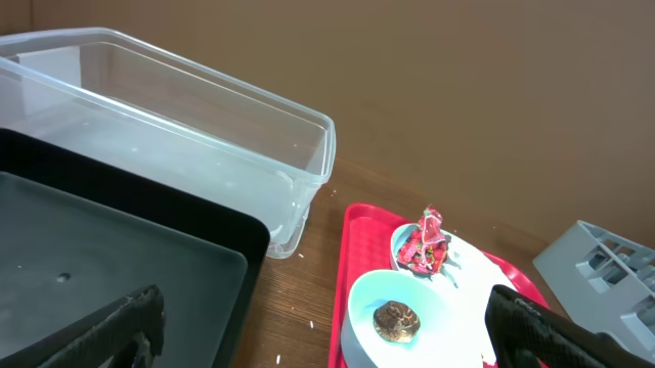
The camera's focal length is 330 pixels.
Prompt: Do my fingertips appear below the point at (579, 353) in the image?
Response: no

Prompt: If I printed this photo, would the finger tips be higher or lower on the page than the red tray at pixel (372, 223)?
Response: lower

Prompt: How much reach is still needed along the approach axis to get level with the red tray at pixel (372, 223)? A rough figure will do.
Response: 33 cm

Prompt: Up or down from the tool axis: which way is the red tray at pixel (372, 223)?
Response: down

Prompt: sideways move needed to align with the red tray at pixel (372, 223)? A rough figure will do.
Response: 6 cm to the right

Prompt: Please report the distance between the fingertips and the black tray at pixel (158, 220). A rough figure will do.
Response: 27 cm

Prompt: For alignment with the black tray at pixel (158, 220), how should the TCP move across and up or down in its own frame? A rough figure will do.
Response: 16 cm to the left, 10 cm down

